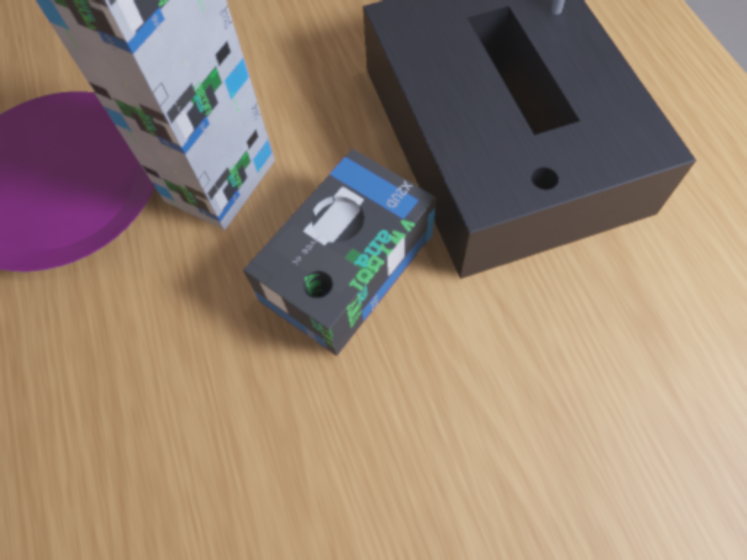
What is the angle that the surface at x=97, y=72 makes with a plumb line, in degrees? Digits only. 0
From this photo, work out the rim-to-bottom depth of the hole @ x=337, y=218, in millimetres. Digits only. 6
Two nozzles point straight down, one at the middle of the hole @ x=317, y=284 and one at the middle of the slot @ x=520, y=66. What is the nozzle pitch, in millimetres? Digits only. 167
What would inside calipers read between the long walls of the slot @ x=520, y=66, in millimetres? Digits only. 27
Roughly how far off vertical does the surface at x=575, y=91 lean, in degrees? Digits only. 90
